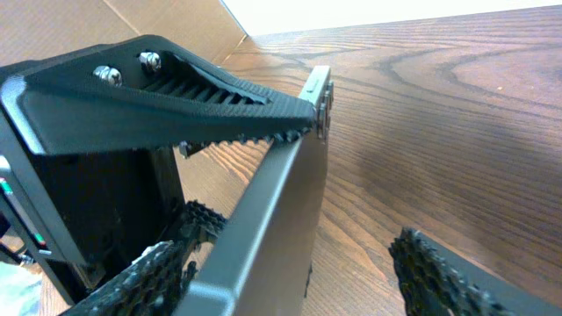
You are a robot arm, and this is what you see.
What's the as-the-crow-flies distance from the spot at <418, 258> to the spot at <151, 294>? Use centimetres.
roughly 7.0 centimetres
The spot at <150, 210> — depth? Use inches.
5.5 inches.
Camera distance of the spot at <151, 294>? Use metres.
Looks like 0.072 metres.
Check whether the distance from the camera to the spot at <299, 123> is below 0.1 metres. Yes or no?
yes
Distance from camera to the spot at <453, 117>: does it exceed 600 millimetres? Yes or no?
no
